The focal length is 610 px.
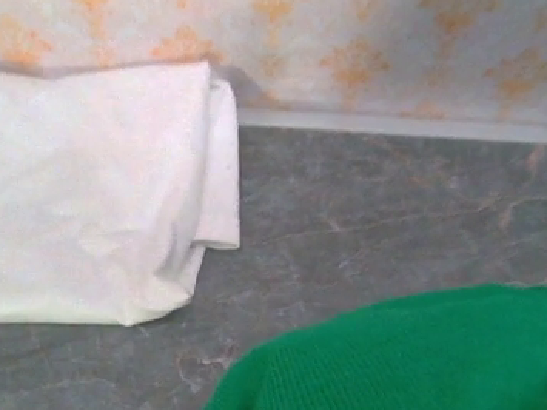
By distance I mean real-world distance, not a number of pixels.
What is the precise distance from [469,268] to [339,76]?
0.202m

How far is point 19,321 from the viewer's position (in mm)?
401

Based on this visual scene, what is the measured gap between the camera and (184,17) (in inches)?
19.54

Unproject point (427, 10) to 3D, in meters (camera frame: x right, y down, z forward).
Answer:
(0.120, -0.151, 0.483)

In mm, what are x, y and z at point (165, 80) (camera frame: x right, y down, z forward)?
(-88, -101, 510)

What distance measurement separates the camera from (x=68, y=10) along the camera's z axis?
496 mm

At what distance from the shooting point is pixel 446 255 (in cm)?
45.4

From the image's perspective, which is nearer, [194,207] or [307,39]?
[194,207]

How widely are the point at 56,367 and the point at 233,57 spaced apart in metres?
0.288

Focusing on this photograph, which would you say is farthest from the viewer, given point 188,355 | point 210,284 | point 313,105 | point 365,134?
point 313,105

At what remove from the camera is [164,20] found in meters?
0.500

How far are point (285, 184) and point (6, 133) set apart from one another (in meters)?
0.222

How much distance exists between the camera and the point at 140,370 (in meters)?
0.389

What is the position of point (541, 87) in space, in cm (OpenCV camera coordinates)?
(23.6, -10.3, 53.6)

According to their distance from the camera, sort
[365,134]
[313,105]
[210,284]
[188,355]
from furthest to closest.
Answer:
[313,105], [365,134], [210,284], [188,355]

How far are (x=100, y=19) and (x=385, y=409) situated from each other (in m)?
0.482

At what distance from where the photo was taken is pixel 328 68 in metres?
0.530

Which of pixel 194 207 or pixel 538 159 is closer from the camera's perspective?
pixel 194 207

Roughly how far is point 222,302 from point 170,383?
2.64 inches

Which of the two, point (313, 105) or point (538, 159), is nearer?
point (538, 159)

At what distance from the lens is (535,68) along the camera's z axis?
52.2 centimetres

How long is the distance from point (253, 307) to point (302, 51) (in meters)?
0.225

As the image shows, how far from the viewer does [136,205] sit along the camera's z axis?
43.9 centimetres
